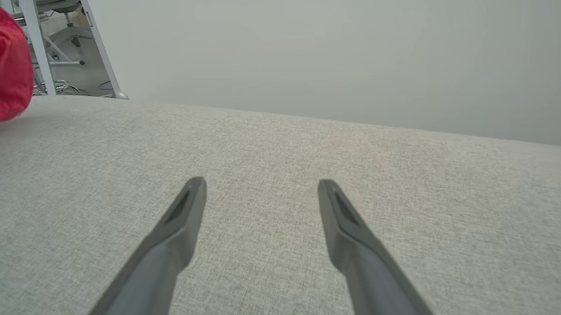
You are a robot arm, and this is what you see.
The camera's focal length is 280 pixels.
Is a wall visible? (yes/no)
yes
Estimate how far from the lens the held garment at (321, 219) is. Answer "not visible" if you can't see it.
not visible
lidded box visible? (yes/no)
no
